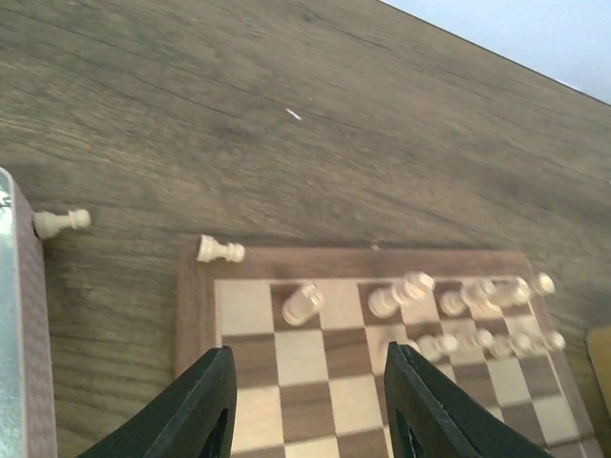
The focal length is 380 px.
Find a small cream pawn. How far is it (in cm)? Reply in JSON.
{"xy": [211, 250], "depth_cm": 22.7}
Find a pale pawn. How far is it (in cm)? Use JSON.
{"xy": [306, 302], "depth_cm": 20.3}
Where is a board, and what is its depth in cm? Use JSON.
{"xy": [310, 386], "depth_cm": 21.6}
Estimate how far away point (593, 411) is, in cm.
31.0
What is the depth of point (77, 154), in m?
0.253
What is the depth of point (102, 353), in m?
0.209
